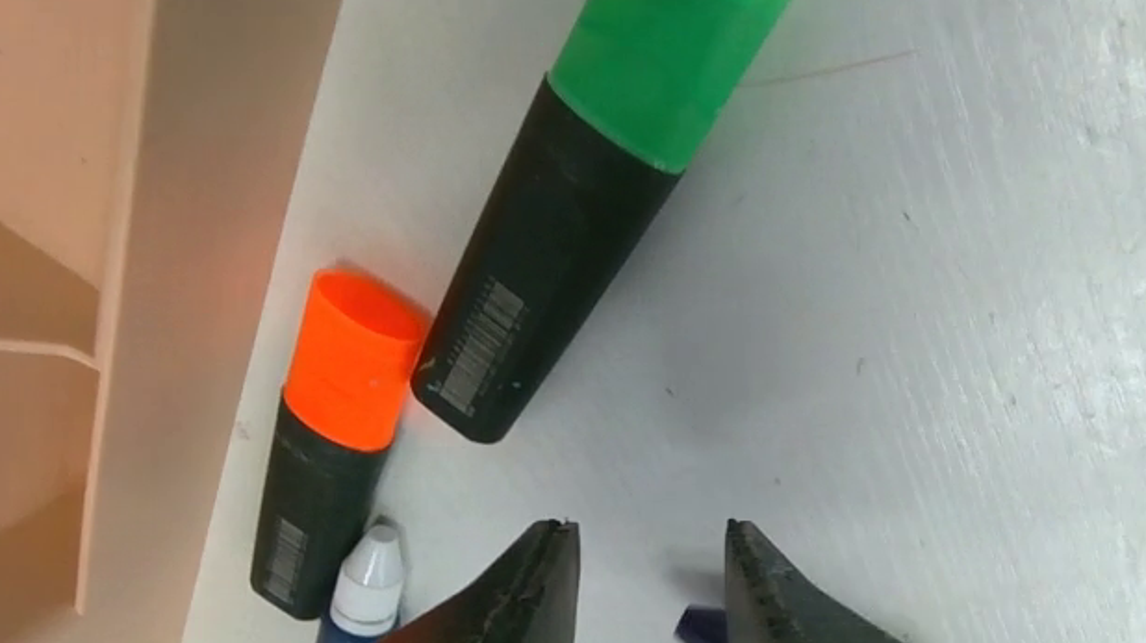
To slide the small blue bottle at [360, 617] horizontally in the image until it touches the green-ended marker at [666, 41], which way does the small blue bottle at [360, 617] move, right or left? Return JSON. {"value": "right"}
Rotate this picture by 180°. Which side is the green-ended marker at [666, 41] on relative to the small blue bottle at [360, 617], left or right? Return JSON. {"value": "left"}
Starting from the centre of the picture, which direction leads toward the orange-capped marker at [366, 328], left or right? Return JSON. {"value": "left"}
In a depth map where nearer surfaces are rendered brighter, which of the green-ended marker at [666, 41] or the small blue bottle at [360, 617] would appear brighter? Return JSON. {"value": "the green-ended marker"}
